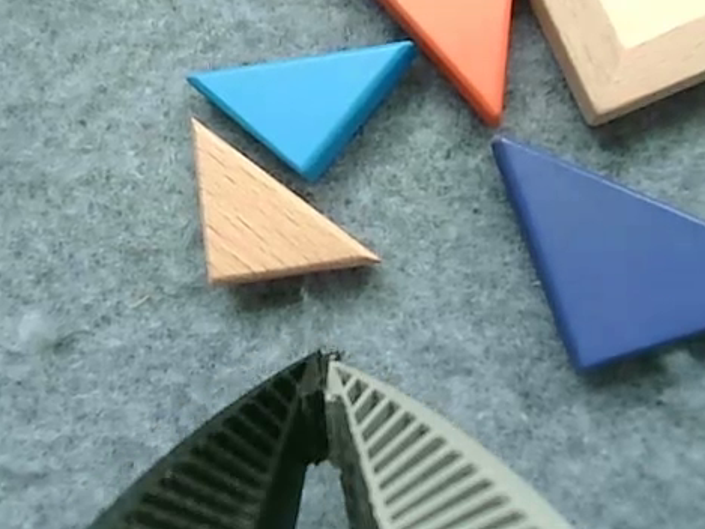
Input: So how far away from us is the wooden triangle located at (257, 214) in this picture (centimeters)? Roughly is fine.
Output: 13 centimeters
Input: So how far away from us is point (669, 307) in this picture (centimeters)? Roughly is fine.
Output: 12 centimeters
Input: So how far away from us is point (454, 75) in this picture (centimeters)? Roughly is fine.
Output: 13 centimeters
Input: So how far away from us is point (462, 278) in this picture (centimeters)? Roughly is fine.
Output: 14 centimeters
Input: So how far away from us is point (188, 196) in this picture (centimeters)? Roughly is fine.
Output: 15 centimeters
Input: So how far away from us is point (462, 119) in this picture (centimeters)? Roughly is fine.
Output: 14 centimeters
